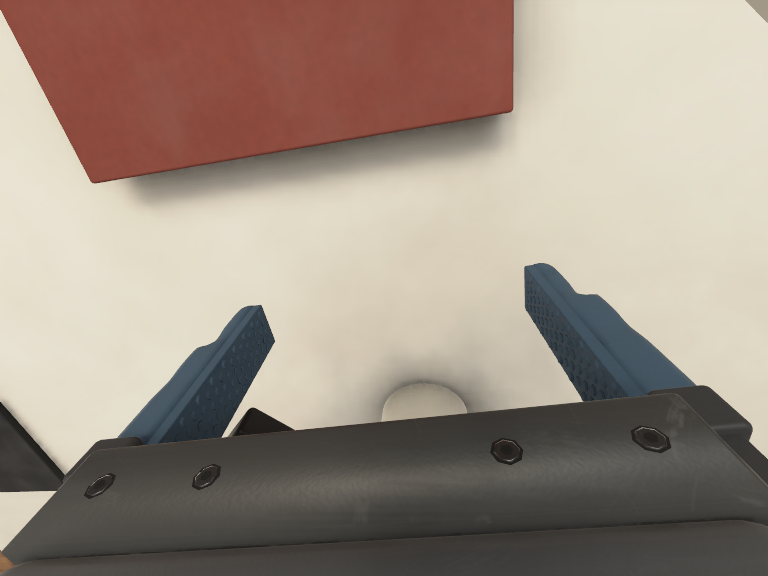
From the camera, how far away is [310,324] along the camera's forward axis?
326 millimetres

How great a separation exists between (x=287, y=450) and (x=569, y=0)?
271 millimetres

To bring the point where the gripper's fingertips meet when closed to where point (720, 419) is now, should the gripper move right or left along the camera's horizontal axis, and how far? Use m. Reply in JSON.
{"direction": "right", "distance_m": 0.059}

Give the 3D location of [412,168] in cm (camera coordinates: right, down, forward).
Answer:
(2.0, -8.6, 25.5)

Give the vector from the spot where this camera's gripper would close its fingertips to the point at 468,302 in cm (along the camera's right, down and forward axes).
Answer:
(6.9, 0.5, 14.9)

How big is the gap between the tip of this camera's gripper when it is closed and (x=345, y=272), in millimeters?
151

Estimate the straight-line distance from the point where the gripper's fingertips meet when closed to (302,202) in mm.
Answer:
155

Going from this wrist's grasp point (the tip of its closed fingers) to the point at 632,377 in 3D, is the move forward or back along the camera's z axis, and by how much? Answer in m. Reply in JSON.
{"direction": "back", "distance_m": 0.073}

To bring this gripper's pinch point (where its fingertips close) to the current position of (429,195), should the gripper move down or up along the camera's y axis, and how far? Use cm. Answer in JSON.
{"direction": "up", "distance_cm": 7.6}

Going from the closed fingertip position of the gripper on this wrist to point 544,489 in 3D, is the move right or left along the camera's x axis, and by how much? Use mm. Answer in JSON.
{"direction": "right", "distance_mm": 19}

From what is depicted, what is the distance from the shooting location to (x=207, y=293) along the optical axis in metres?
0.319

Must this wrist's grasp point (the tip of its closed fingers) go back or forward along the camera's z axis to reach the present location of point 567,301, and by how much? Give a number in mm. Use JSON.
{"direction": "back", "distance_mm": 41}

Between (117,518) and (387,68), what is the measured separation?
217 mm

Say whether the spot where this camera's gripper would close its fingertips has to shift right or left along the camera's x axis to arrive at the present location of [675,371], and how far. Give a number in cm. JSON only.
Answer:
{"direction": "right", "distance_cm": 6.2}

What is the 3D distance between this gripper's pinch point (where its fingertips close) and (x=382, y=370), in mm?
205

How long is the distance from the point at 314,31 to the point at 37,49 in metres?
0.165

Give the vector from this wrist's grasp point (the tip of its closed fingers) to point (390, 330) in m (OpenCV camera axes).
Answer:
(0.003, 0.031, 0.169)

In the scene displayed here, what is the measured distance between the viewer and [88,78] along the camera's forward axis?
0.695ft

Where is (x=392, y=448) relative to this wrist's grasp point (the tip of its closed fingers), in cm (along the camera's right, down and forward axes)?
(-0.2, 1.9, -9.3)

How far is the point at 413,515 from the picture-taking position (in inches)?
1.92
